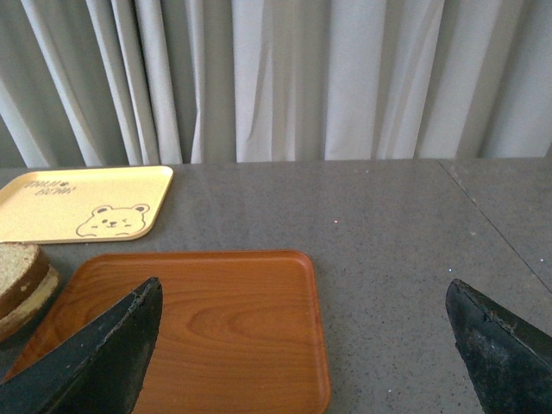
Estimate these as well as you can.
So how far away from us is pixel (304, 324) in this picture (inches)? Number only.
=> 14.8
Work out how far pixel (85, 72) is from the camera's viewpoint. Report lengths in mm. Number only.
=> 632
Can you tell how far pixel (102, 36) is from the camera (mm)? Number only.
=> 566
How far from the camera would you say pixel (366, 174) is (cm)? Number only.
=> 67.1
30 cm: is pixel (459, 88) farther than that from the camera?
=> Yes.
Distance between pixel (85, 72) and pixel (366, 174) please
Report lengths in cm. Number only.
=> 56.4
